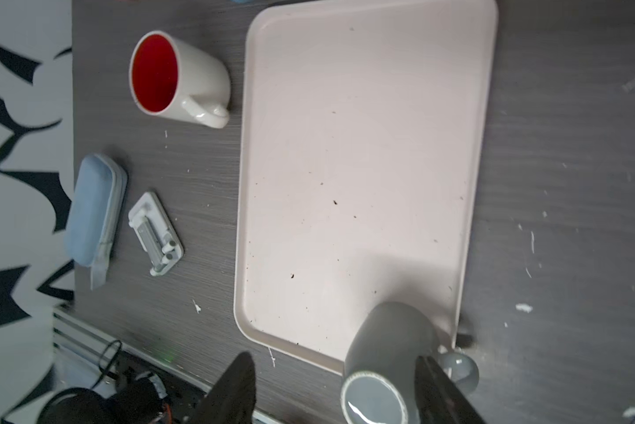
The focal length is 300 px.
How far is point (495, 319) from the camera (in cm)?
28.0
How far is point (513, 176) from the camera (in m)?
0.267
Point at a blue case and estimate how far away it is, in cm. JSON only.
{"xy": [96, 211], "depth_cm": 46.2}
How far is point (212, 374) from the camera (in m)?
0.432
